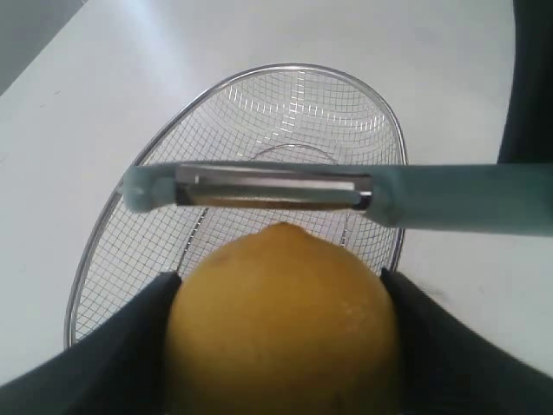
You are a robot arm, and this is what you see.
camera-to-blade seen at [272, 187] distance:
12.4 centimeters
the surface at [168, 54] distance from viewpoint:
50.0 centimeters
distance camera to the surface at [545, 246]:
32.1 centimeters
